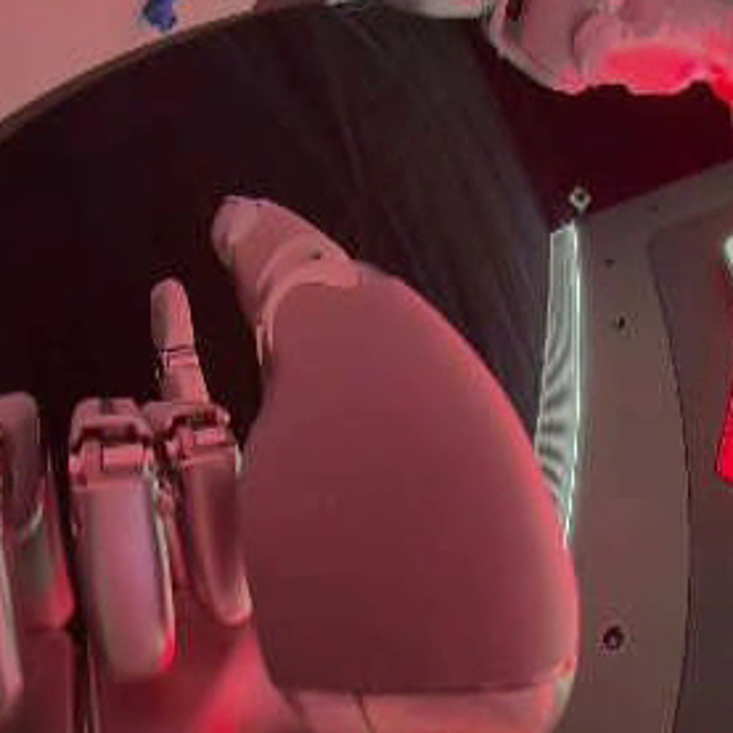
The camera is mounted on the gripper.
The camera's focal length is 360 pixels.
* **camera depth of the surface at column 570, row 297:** 2.1 m
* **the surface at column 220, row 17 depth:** 0.3 m
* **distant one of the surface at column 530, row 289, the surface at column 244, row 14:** The surface at column 530, row 289
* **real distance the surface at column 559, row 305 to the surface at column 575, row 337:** 0.3 m
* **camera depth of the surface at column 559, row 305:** 2.1 m
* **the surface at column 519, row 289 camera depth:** 1.7 m
